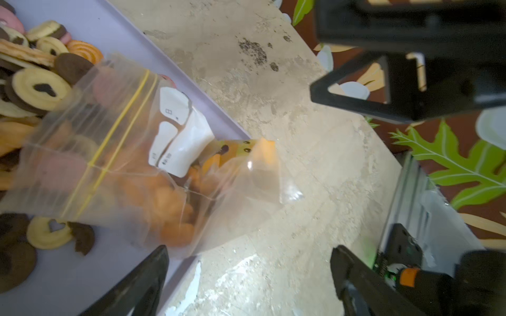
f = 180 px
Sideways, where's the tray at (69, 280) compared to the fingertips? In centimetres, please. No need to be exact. 14 cm to the left, roughly.
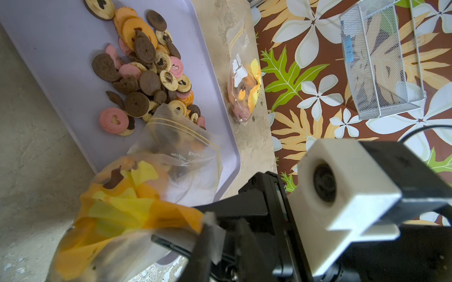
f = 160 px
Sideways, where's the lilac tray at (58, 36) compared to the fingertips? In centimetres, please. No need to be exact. 17 cm to the left, roughly.
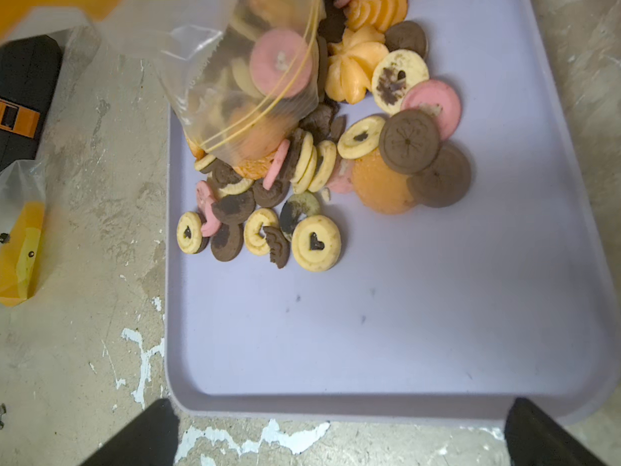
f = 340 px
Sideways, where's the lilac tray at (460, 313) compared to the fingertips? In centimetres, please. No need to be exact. 6 cm to the right, roughly.
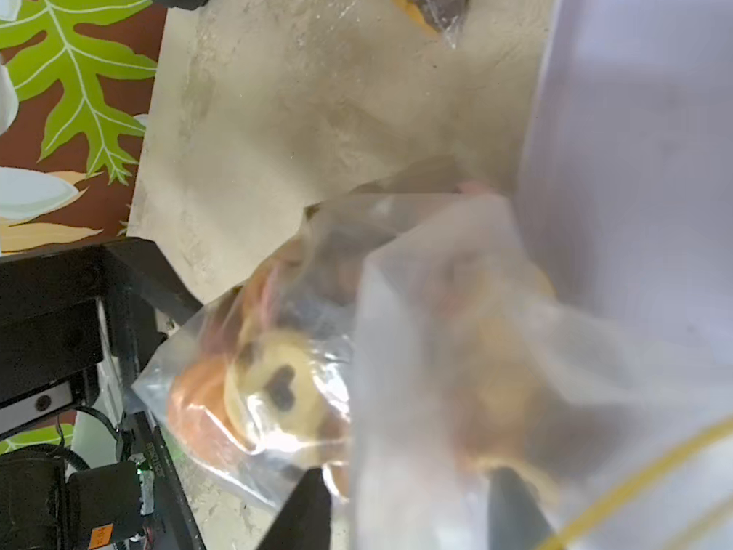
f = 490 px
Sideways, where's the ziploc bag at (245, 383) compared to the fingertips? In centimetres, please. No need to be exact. 5 cm to the left, roughly.
